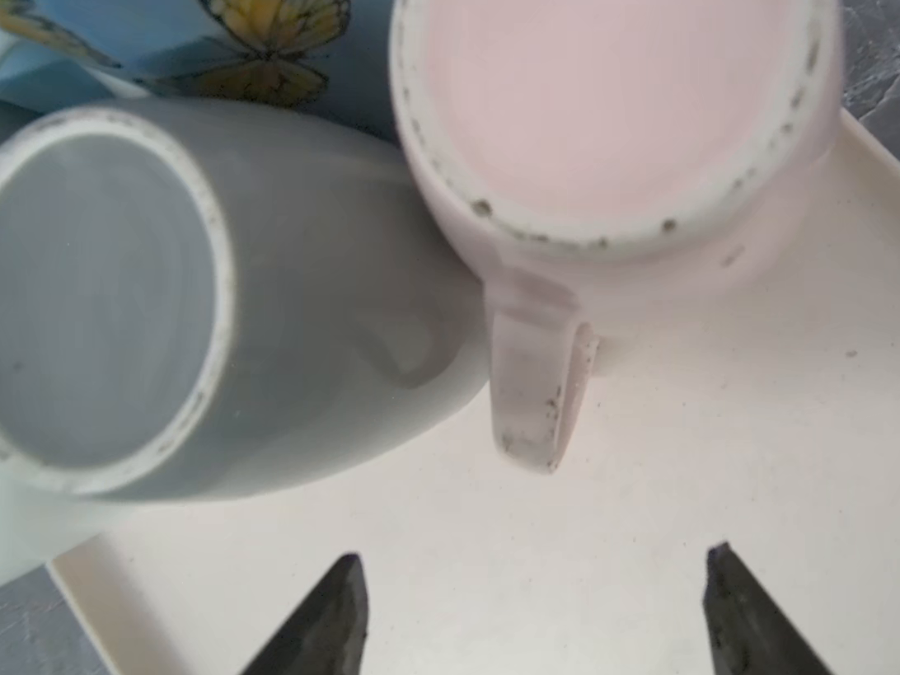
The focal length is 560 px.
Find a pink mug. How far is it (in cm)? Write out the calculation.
Location: (616, 49)
Edges: (418, 183), (841, 51)
Apparent size = sqrt((841 - 418)^2 + (183 - 51)^2) = 443 px
Actual size ≈ 5.1 cm
Depth = focal length * actual size / apparent size = 560 * 5.1 / 443 = 6.4 cm
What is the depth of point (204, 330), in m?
0.08
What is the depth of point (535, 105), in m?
0.07
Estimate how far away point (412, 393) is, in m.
0.12
